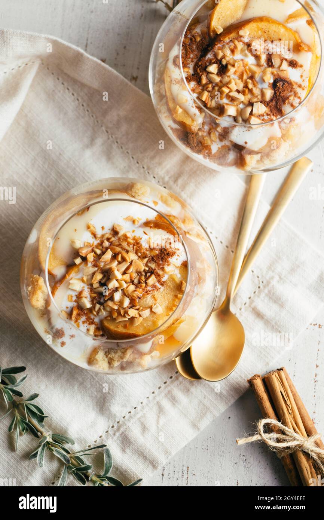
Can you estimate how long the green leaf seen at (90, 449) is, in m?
It's 0.019 m long.
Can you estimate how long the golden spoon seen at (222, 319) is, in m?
It's 0.142 m long.
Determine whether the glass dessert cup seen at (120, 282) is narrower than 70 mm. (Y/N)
N
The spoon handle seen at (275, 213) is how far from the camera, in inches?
Around 13.1 in.
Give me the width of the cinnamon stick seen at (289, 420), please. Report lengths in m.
About 0.011 m.
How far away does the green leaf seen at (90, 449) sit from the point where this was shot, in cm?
Looks like 31.2 cm.
